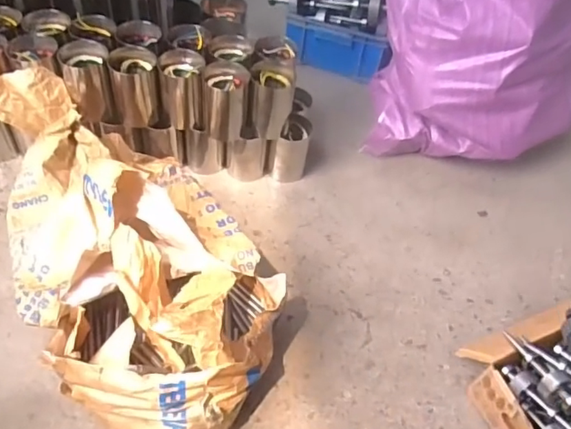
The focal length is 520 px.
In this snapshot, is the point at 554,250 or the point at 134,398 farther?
the point at 554,250

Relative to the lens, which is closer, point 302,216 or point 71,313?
point 71,313

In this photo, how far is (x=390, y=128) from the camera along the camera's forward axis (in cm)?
119.0

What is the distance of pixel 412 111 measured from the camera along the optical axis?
1.165 meters

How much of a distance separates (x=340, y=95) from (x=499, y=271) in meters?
0.608

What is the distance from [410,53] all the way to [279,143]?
0.332 m

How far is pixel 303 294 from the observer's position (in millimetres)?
1001

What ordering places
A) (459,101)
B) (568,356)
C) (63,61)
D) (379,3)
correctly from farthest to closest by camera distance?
(379,3) → (459,101) → (63,61) → (568,356)

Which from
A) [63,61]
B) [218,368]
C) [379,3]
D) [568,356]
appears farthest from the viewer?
[379,3]

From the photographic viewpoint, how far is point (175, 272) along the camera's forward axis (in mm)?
819

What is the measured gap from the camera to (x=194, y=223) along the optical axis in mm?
909

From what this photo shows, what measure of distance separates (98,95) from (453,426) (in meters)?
0.900

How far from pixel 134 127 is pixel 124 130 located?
2.6cm

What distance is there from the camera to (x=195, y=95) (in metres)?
1.018

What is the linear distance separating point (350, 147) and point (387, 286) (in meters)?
0.391

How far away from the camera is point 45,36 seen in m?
1.016

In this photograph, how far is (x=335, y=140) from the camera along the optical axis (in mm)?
1282

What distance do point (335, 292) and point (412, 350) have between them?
0.178 metres

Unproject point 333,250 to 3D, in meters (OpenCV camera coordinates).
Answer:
(0.098, 0.075, 1.068)

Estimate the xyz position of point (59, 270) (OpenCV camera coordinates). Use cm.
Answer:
(-35.9, 8.8, 82.1)

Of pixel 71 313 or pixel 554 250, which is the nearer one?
pixel 71 313

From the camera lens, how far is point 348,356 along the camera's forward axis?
92.1 centimetres

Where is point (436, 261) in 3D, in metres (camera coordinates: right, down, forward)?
(0.314, 0.097, 1.077)
